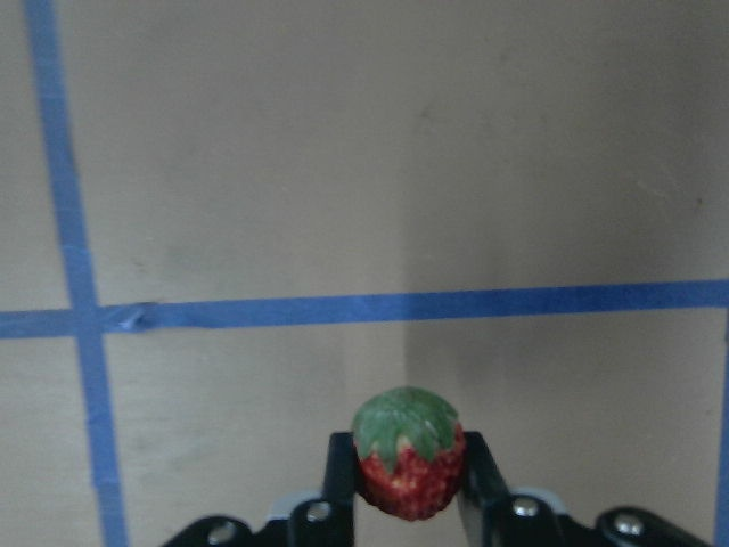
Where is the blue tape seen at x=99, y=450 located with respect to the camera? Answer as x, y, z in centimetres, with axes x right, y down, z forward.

(-9.7, 6.4, 19.2)

